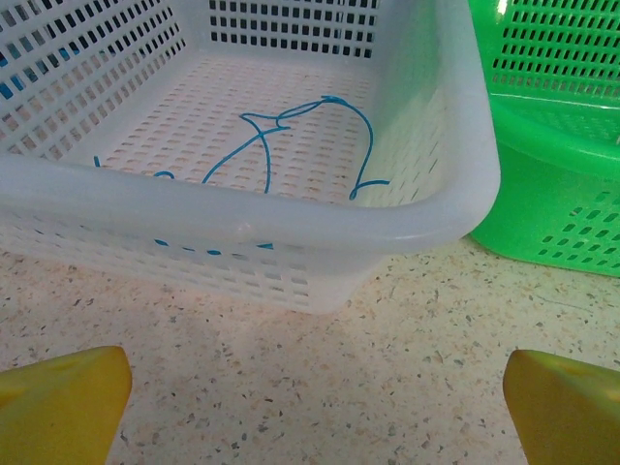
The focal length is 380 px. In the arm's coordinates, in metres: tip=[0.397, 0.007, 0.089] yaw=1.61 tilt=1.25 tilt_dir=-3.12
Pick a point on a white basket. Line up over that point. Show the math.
White basket: pixel (291, 218)
Where the gripper would land: (306, 455)
Gap right in the picture: about -0.007 m
Gap up in the picture: about 0.022 m
Picture right, in the arm's axes = (cos(yaw), sin(yaw)) = (cos(1.61), sin(1.61)) = (-0.039, 0.999)
Picture up, in the arm's axes = (-sin(yaw), cos(yaw)) = (-0.999, -0.039)
Move = gap right * picture right + gap up * picture up = -0.007 * (-0.039, 0.999) + 0.022 * (-0.999, -0.039) = (-0.022, -0.008) m
New position = tip + move = (0.397, 0.007) + (-0.022, -0.008) = (0.375, -0.001) m
Distance to move = sqrt((-0.022)^2 + (-0.008)^2) = 0.023 m
Lined up to begin with (within 0.02 m)? 0.023 >= 0.02, so no
